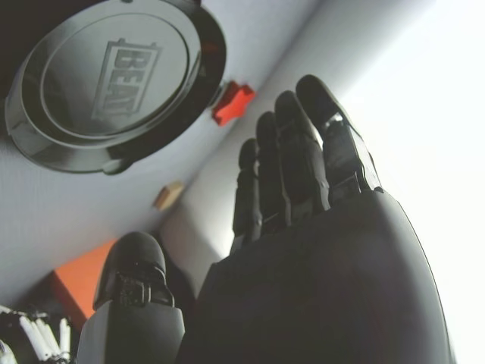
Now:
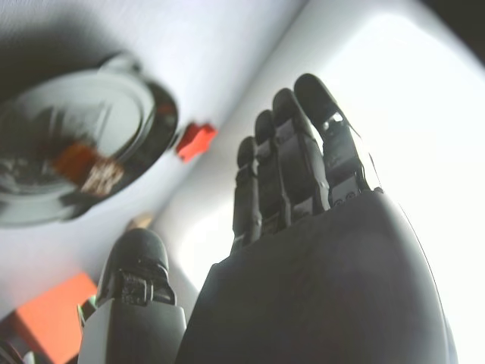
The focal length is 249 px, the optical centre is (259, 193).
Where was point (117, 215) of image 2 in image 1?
[152, 179]
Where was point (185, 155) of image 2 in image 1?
[221, 119]
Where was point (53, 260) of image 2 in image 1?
[92, 220]
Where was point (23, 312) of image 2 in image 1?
[61, 274]
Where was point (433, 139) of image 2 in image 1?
out of view
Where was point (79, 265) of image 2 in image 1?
[114, 229]
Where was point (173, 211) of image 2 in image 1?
[204, 181]
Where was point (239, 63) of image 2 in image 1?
[284, 15]
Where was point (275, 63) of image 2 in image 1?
[319, 19]
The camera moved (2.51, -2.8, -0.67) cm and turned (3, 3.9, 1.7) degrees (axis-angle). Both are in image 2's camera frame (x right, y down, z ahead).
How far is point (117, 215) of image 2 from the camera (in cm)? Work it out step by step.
Match in image 1: (152, 179)
Lens distortion: small
Without the rotation = (152, 179) rotated by (-3, -3.9, -1.7) degrees = (131, 195)
Parallax in y = 195 − 215 = -20 px
Pixels from centre = 195 − 193 = 2 px
Depth = (focal length × move down − pixels from centre × move ahead) / parallax = (249 × (-2.8) − 2 × (-0.67)) / (-20) = (-697.2 − (-1.34)) / (-20) = -695.86 / (-20) = 34.8 cm
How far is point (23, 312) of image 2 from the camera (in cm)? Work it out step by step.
Match in image 1: (61, 274)
Lens distortion: too large to triangulate
Depth ≈ 36.6 cm
